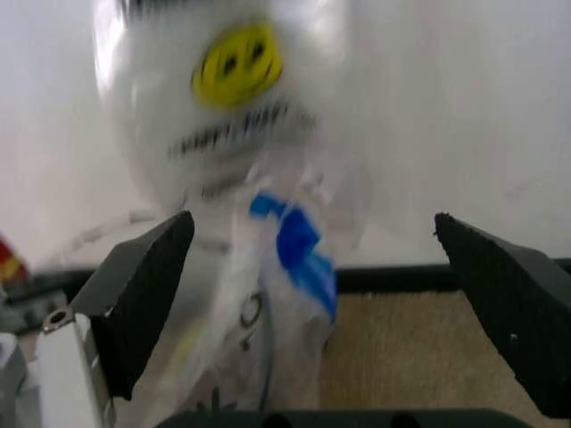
(1) The spot at (144, 152) is how far from the camera? Tell me briefly.
Solution: The depth is 371 mm.
(2) Looking at this photo, what's the depth of the spot at (519, 50)? Tell me briefly.
Solution: About 307 mm.
(3) Given the bag at (299, 255) and the spot at (173, 97), return the one farther from the camera. Tell me briefly.
Solution: The spot at (173, 97) is the more distant one.
(4) the depth at the spot at (235, 80)? Tell me briefly.
Solution: Looks like 348 mm.
(5) Are the camera and the spot at (314, 246) separated by more than 100 mm?
Solution: yes
(6) Is the separation between the spot at (54, 63) and the camera under 600 mm?
Solution: yes
(7) How far does the spot at (215, 35) lie from the point of view of this shot? Tell me briefly.
Solution: 321 mm, roughly.
